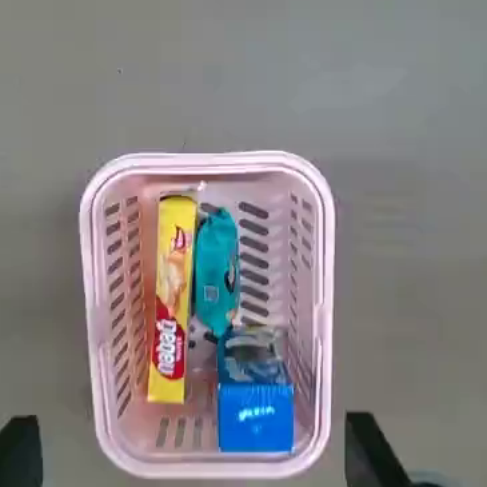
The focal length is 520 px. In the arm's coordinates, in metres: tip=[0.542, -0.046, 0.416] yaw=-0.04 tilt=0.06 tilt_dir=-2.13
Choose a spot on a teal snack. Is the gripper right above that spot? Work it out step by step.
Teal snack: pixel (216, 243)
Going straight down, the gripper lands at: (229, 230)
Error right in the picture ~ -0.012 m
Error up in the picture ~ -0.010 m
Picture right, in the arm's axes = (cos(yaw), sin(yaw)) = (cos(-0.04), sin(-0.04)) = (0.999, -0.040)
Picture up, in the arm's axes = (-sin(yaw), cos(yaw)) = (0.040, 0.999)
Move = error right * picture right + error up * picture up = -0.012 * (0.999, -0.040) + (-0.010) * (0.040, 0.999) = (-0.012, -0.010) m
Goal = tip + move = (0.542, -0.046) + (-0.012, -0.010) = (0.530, -0.056) m
Length of the move = sqrt((-0.012)**2 + (-0.010)**2) = 0.016 m
Lined up (within 0.02 m)? 0.016 < 0.02, so yes
